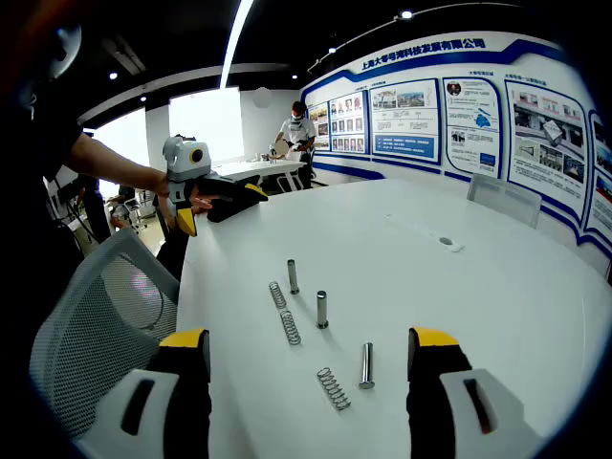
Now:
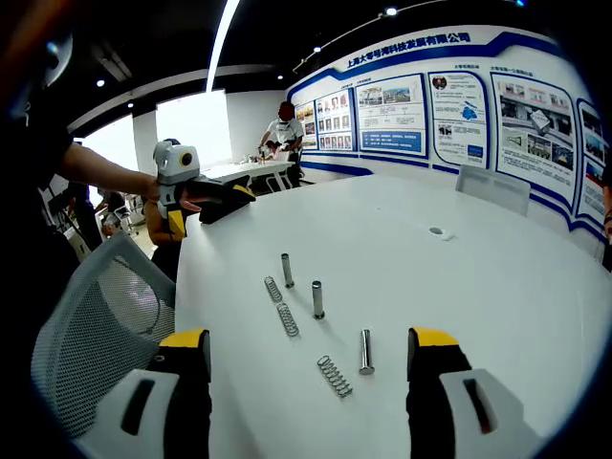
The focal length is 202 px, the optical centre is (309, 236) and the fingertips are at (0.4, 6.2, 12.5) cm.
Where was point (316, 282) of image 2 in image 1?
[321, 292]
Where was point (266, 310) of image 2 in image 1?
[269, 315]
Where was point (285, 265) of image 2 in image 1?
[291, 271]
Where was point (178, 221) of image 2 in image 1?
[187, 219]
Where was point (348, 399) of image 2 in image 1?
[346, 412]
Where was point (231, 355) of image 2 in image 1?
[232, 355]
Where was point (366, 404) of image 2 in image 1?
[365, 416]
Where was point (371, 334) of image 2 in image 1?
[373, 347]
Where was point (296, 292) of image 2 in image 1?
[301, 298]
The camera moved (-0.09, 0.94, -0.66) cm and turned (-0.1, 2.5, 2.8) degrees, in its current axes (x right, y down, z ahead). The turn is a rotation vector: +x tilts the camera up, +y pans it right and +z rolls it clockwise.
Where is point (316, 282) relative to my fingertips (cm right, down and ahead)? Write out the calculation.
Match in image 1: (321, 292)
Lens distortion: small
Without the rotation = (321, 292) rotated by (0.1, -2.5, -2.8) degrees = (315, 291)
Disparity in y = 291 − 282 = 9 px, too small to triangulate
Depth by eye ≈ 23.9 cm
Right of the camera ≈ 0.8 cm
Down from the camera ≈ 5.6 cm
From the fingertips = (right, down, depth) − fingertips = (0.8, 5.6, 23.9) − (0.4, 6.2, 12.5) = (0.4, -0.6, 11.4) cm
Would closing now pinch that exact spot? no
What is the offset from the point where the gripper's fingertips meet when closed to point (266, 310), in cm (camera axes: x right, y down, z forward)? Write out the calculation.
Match in image 1: (269, 315)
Lens distortion: small
Without the rotation = (269, 315) rotated by (0.1, -2.5, -2.8) degrees = (264, 317)
Disparity in y = 317 − 310 = 7 px, too small to triangulate
Depth by eye ≈ 27.7 cm
Right of the camera ≈ -6.3 cm
Down from the camera ≈ 10.8 cm
From the fingertips = (right, down, depth) − fingertips = (-6.3, 10.8, 27.7) − (0.4, 6.2, 12.5) = (-6.7, 4.6, 15.2) cm
Would closing now pinch that exact spot? no
